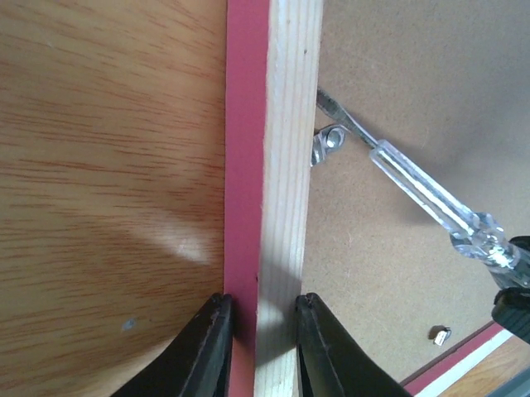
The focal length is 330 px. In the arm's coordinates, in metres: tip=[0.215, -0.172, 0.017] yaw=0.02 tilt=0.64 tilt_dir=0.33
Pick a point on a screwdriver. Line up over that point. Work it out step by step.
Screwdriver: pixel (477, 236)
Where the gripper would land: (264, 310)
Gap right in the picture ≈ 0.041 m
Gap up in the picture ≈ 0.027 m
Picture right, in the arm's axes = (cos(yaw), sin(yaw)) = (cos(0.02), sin(0.02)) = (1.000, 0.020)
Picture up, in the arm's axes = (-sin(yaw), cos(yaw)) = (-0.020, 1.000)
Move = gap right × picture right + gap up × picture up = 0.041 × (1.000, 0.020) + 0.027 × (-0.020, 1.000) = (0.040, 0.028) m
Target = tip + move = (0.215, -0.172) + (0.040, 0.028) = (0.255, -0.144) m
Length of the move = √(0.040² + 0.028²) = 0.049 m
Lined up already (within 0.02 m)? 0.049 ≥ 0.02, so no
